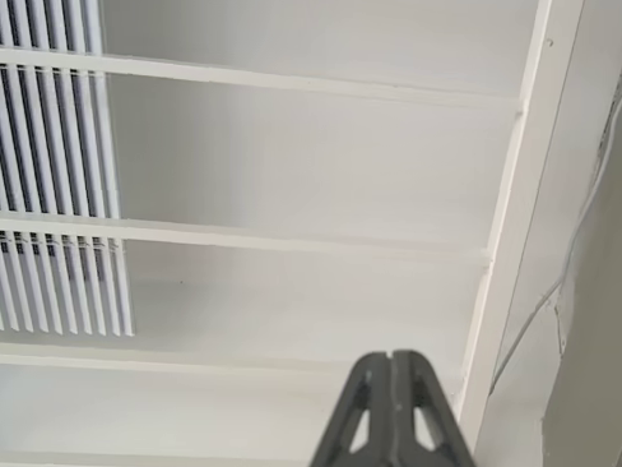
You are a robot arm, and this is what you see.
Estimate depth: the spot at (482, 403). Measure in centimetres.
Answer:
88.1
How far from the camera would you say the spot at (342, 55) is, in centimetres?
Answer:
95.5
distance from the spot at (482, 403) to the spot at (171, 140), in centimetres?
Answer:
61.3
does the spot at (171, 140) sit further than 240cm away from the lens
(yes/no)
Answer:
No.
